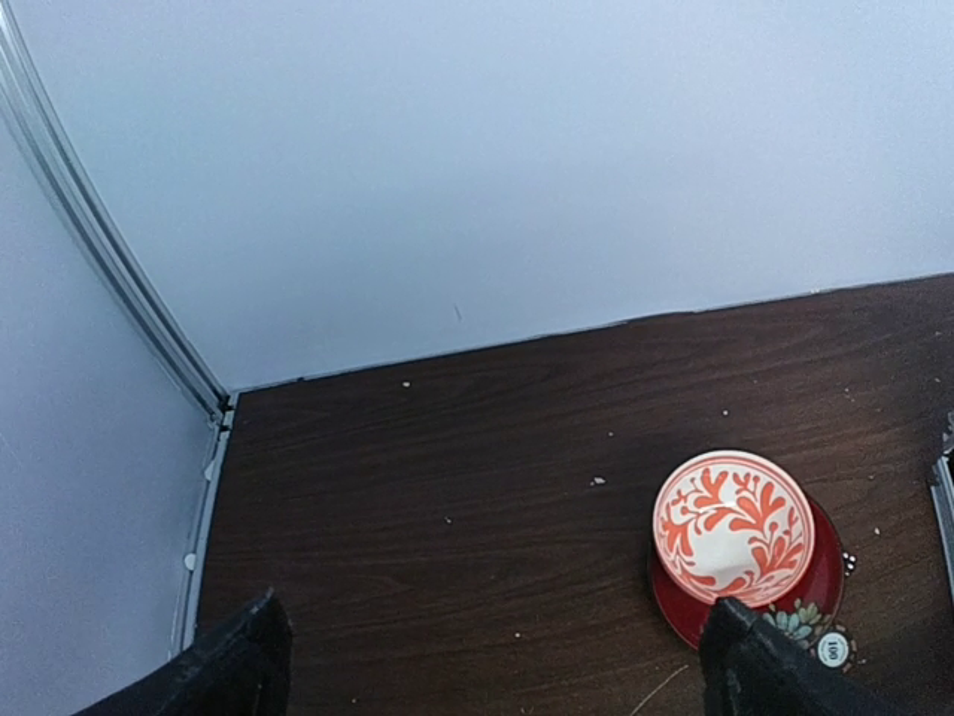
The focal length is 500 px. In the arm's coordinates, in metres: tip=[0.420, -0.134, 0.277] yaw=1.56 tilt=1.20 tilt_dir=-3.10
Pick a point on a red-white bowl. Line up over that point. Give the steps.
Red-white bowl: pixel (734, 522)
Going straight down, the gripper lands: below the picture
Gap right in the picture: about 0.151 m
Gap up in the picture: about 0.128 m
Picture right, in the arm's axes = (cos(yaw), sin(yaw)) = (cos(1.56), sin(1.56)) = (0.011, 1.000)
Picture up, in the arm's axes = (-sin(yaw), cos(yaw)) = (-1.000, 0.011)
Move = gap right * picture right + gap up * picture up = 0.151 * (0.011, 1.000) + 0.128 * (-1.000, 0.011) = (-0.126, 0.152) m
Target = tip + move = (0.420, -0.134) + (-0.126, 0.152) = (0.294, 0.018) m
Length of the move = sqrt((-0.126)^2 + 0.152^2) = 0.197 m
Lined up before moving (within 0.02 m)? 0.197 >= 0.02, so no
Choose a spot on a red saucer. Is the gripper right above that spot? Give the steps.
Red saucer: pixel (820, 588)
Going straight down, the gripper lands: below the picture
Gap right in the picture: about 0.212 m
Gap up in the picture: about 0.066 m
Picture right, in the arm's axes = (cos(yaw), sin(yaw)) = (cos(1.56), sin(1.56)) = (0.011, 1.000)
Picture up, in the arm's axes = (-sin(yaw), cos(yaw)) = (-1.000, 0.011)
Move = gap right * picture right + gap up * picture up = 0.212 * (0.011, 1.000) + 0.066 * (-1.000, 0.011) = (-0.064, 0.213) m
Target = tip + move = (0.420, -0.134) + (-0.064, 0.213) = (0.356, 0.079) m
Length of the move = sqrt((-0.064)^2 + 0.213^2) = 0.222 m
Lined up (within 0.02 m)? 0.222 >= 0.02, so no
